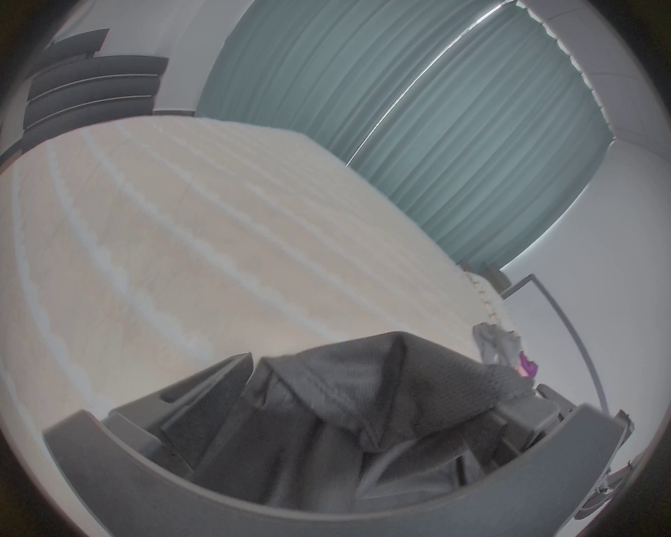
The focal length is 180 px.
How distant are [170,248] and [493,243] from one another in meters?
1.969

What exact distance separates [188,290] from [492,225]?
73.24 inches

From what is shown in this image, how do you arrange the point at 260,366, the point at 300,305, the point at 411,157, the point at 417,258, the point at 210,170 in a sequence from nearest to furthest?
1. the point at 260,366
2. the point at 300,305
3. the point at 210,170
4. the point at 417,258
5. the point at 411,157

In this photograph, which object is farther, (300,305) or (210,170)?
(210,170)

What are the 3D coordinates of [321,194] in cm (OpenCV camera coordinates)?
(-3.2, -17.6, 41.5)

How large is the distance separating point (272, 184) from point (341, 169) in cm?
61.9

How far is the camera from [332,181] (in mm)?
565

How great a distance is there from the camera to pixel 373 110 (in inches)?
39.36

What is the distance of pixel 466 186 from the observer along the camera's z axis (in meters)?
1.123

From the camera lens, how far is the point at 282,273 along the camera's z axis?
19.5cm

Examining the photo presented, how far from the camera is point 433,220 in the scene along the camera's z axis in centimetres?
134.3

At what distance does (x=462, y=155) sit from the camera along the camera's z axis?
100.8cm

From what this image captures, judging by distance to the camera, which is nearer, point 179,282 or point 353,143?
point 179,282

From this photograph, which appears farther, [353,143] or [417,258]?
[353,143]

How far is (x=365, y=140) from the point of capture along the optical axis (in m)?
1.138

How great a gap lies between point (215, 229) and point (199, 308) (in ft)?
0.315

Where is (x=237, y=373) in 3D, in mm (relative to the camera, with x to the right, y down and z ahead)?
(-48, 52, 75)

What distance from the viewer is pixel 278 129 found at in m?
0.728

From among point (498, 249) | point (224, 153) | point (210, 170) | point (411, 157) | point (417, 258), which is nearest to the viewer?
point (210, 170)

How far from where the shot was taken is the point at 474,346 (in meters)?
0.415

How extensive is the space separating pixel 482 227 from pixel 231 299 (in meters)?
1.783

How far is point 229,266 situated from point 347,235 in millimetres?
234

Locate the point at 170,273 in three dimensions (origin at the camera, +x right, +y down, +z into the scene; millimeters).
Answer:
(-137, 4, 118)
